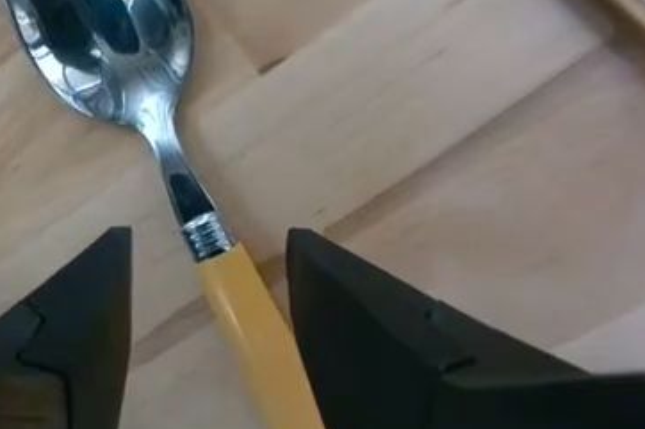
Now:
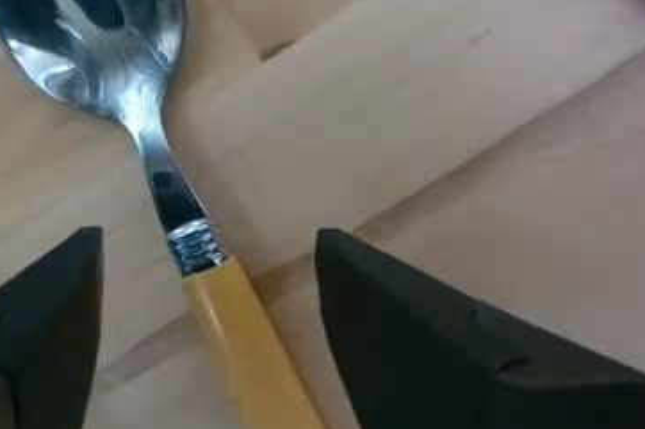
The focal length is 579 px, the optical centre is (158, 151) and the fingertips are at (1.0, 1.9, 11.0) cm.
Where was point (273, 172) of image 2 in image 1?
[271, 169]
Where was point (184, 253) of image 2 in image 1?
[197, 242]
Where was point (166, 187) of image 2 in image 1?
[180, 187]
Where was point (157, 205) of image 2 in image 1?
[173, 202]
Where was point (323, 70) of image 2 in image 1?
[312, 81]
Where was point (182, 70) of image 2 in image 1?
[191, 83]
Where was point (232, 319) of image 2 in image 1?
[240, 301]
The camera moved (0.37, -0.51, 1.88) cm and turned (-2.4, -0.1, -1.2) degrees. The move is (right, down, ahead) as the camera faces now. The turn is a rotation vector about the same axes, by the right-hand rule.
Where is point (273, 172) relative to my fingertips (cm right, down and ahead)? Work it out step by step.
In image 1: (271, 169)
Lens distortion: small
With the camera's turn undone = (271, 169) rotated by (2.4, 0.1, 1.2) degrees = (272, 147)
Disparity in y = 147 − 172 = -25 px
Pixels from centre = 147 − 151 = -4 px
Depth = (focal length × move down − pixels from centre × move ahead) / disparity = (579 × (-0.51) − (-4) × 1.88) / (-25) = (-295.29 − (-7.52)) / (-25) = -287.77 / (-25) = 11.5 cm
Right of the camera = (x − centre x) × depth / focal length = (273 − 158) × 11.5 / 579 = 2.3 cm
Down from the camera = (y − centre y) × depth / focal length = (172 − 151) × 11.5 / 579 = 0.4 cm
From the fingertips = (right, down, depth) − fingertips = (2.3, 0.4, 11.5) − (1.0, 1.9, 11.0) = (1.3, -1.5, 0.5) cm
Between the fingers? maybe
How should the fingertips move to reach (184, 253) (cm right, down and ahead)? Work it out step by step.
In image 1: (197, 242)
Lens distortion: small
With the camera's turn undone = (197, 242) rotated by (2.4, 0.1, 1.2) degrees = (196, 218)
Disparity in y = 218 − 253 = -35 px
Pixels from centre = 218 − 151 = 67 px
Depth = (focal length × move down − pixels from centre × move ahead) / disparity = (579 × (-0.51) − 67 × 1.88) / (-35) = (-295.29 − 125.96) / (-35) = -421.25 / (-35) = 12.0 cm
Right of the camera = (x − centre x) × depth / focal length = (184 − 158) × 12.0 / 579 = 0.5 cm
Down from the camera = (y − centre y) × depth / focal length = (253 − 151) × 12.0 / 579 = 2.1 cm
From the fingertips = (right, down, depth) − fingertips = (0.5, 2.1, 12.0) − (1.0, 1.9, 11.0) = (-0.5, 0.2, 1.0) cm
Between the fingers? maybe
